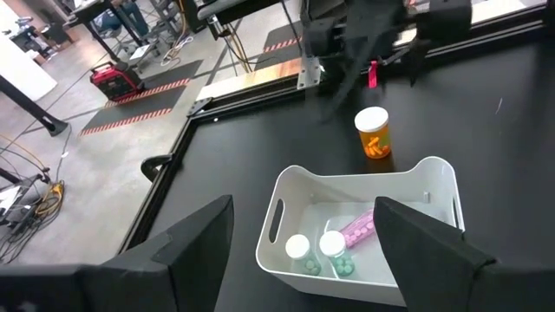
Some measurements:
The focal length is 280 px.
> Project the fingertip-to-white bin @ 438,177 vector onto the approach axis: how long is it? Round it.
That'd be 18cm.
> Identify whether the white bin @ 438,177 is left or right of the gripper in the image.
Right, judging by the image.
